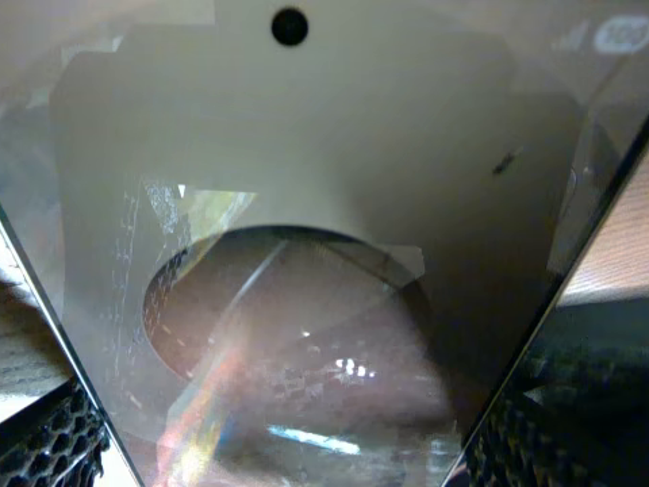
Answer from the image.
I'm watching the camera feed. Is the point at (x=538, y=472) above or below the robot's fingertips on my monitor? below
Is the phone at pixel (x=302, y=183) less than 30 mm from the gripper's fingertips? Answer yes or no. no
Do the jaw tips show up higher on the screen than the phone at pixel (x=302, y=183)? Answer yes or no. no
